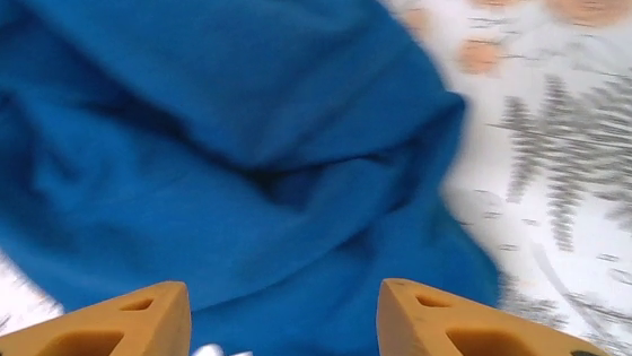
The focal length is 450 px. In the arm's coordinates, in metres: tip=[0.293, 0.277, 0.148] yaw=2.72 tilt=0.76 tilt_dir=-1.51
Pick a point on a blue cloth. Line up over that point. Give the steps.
Blue cloth: at (208, 141)
Where the gripper would land: (381, 267)
Error right in the picture ≈ -0.060 m
Error up in the picture ≈ 0.052 m
Picture right, in the arm's axes = (cos(yaw), sin(yaw)) = (cos(2.72), sin(2.72)) = (-0.912, 0.409)
Picture up, in the arm's axes = (-sin(yaw), cos(yaw)) = (-0.409, -0.912)
Move = error right × picture right + error up × picture up = -0.060 × (-0.912, 0.409) + 0.052 × (-0.409, -0.912) = (0.033, -0.072) m
Target = tip + move = (0.293, 0.277) + (0.033, -0.072) = (0.326, 0.205) m
Length of the move = √(0.033² + (-0.072)²) = 0.079 m
Already lined up (within 0.02 m)? 0.079 ≥ 0.02, so no
